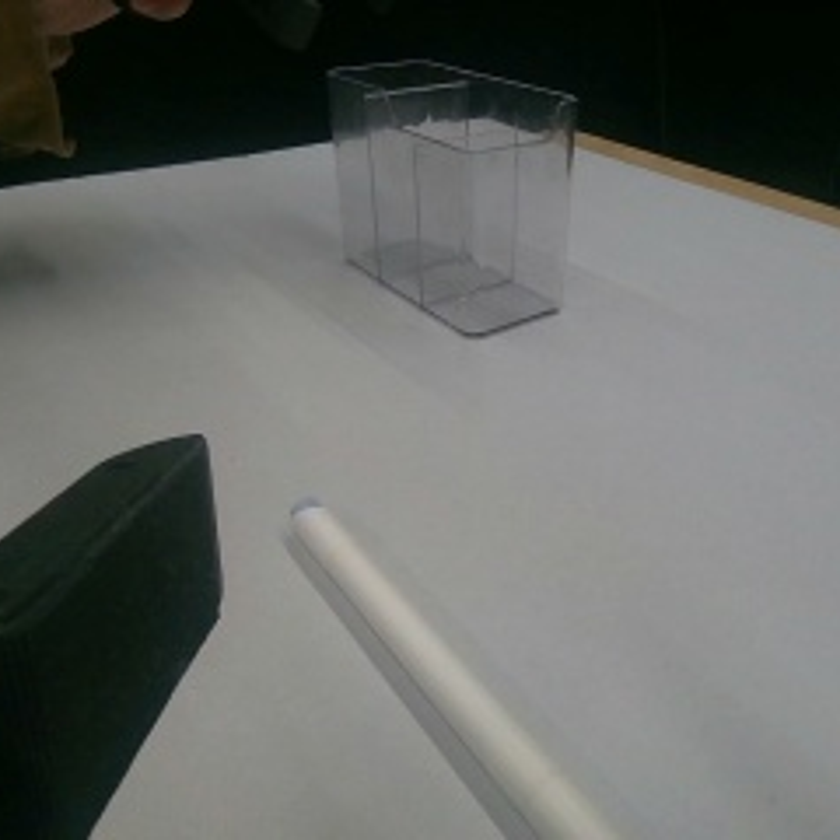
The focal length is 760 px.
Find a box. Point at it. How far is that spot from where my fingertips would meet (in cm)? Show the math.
Where the fingertips would meet: at (524, 463), depth ≈ 11.2 cm
Box: at (467, 250), depth ≈ 33.4 cm
Forward = object depth - fingertip depth = 33.4 - 11.2 = 22.2 cm
Right of the fingertips ≈ -0.8 cm
Down from the fingertips ≈ -8.1 cm
Distance = √(forward² + right² + down²) = √(22.2² + (-0.8)² + (-8.1)²) = 23.6 cm
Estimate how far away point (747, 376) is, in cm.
33.5
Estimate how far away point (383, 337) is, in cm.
36.3
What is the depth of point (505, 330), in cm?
37.2
